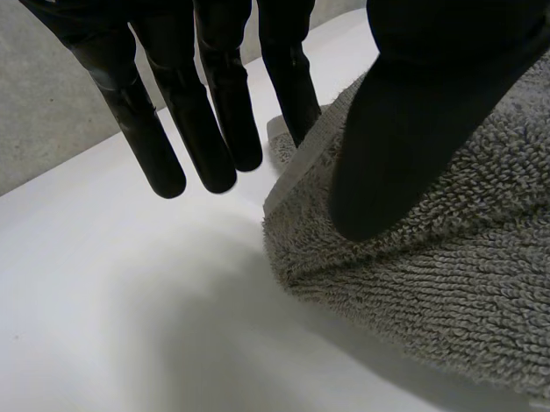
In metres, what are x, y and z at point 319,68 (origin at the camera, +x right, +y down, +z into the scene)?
(0.069, -0.211, 0.527)

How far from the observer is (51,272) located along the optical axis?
0.903 ft

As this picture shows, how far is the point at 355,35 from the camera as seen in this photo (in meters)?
0.622

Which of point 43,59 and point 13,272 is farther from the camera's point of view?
point 43,59

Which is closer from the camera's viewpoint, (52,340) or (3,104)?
(52,340)

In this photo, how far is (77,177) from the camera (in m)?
0.463

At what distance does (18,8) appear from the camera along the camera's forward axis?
1.558ft

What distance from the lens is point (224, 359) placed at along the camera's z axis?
0.176 metres

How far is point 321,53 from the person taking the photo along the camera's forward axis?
0.597 metres

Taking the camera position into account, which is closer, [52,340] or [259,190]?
[52,340]

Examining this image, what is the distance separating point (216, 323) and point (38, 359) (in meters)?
0.107

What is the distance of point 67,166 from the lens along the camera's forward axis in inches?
20.64

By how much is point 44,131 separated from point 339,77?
450mm

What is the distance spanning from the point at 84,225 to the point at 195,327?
0.198 meters

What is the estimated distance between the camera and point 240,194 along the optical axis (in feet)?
0.966

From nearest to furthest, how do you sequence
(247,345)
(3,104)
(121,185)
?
1. (247,345)
2. (121,185)
3. (3,104)

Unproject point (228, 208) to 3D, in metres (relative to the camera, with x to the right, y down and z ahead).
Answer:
(-0.038, 0.002, 0.281)

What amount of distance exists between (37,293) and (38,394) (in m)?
0.101

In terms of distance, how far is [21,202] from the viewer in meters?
0.455

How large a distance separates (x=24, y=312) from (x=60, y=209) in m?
0.175

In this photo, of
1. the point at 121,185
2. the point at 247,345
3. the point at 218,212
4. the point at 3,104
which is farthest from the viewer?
the point at 3,104

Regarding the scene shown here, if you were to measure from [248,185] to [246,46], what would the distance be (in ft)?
1.748

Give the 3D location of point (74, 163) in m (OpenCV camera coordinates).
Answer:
(-0.307, -0.065, 0.526)
